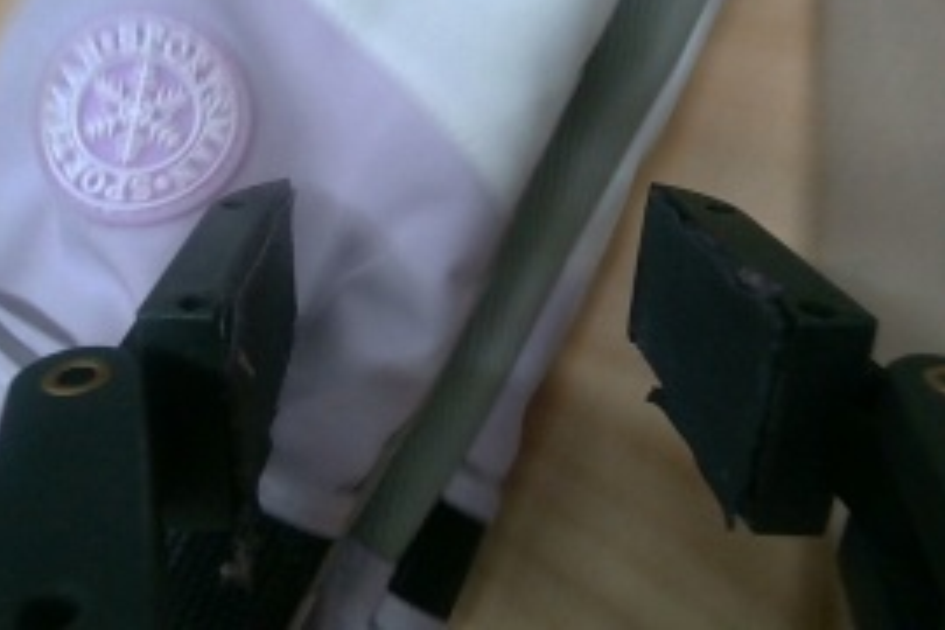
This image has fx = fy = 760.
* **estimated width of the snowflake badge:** 32mm
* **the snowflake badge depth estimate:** 117mm
